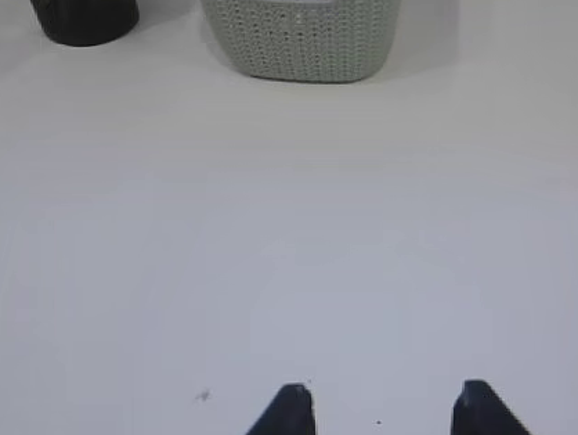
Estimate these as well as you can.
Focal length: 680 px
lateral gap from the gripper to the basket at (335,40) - Left 2.4 centimeters.
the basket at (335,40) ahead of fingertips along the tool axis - 41.2 centimeters.
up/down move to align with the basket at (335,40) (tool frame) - Up 1.4 centimeters.
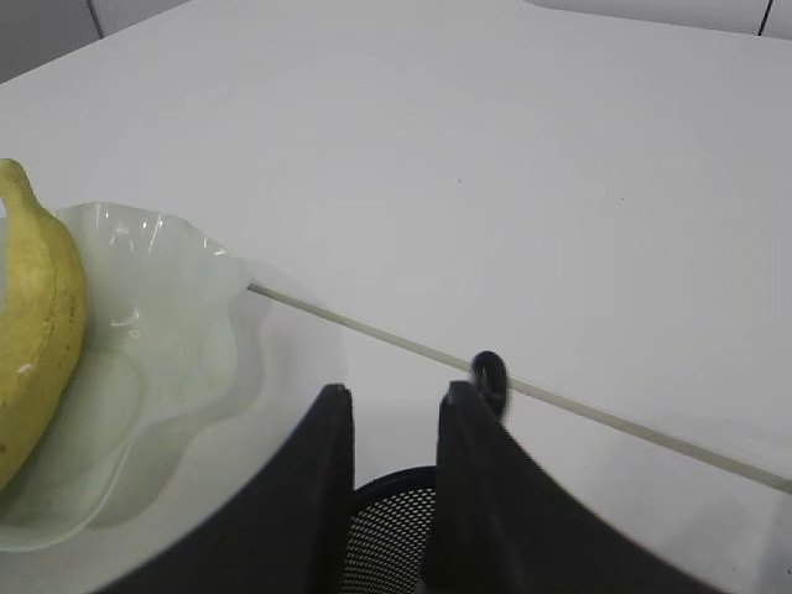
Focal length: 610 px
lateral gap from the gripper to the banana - Left 17.6 centimeters.
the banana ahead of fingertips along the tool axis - 18.1 centimeters.
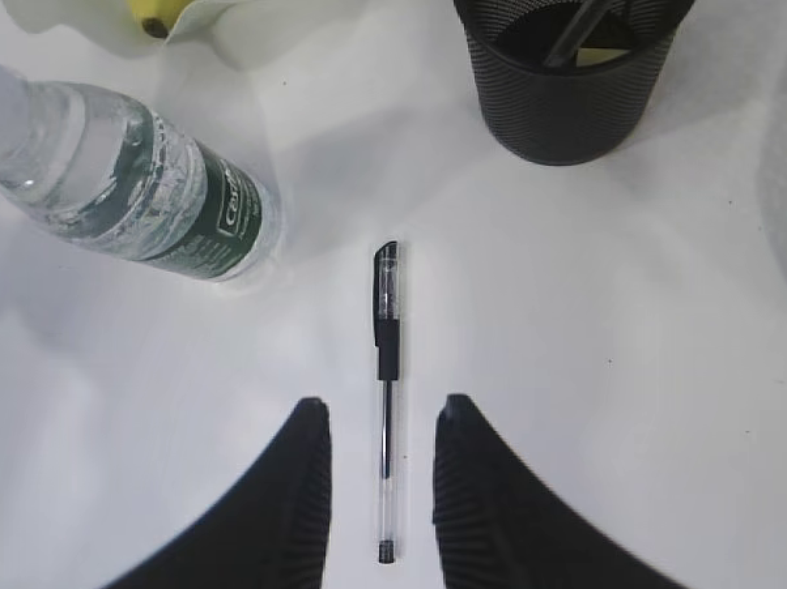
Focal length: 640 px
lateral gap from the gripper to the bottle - Left 9.4 centimeters.
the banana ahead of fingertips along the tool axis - 24.9 centimeters.
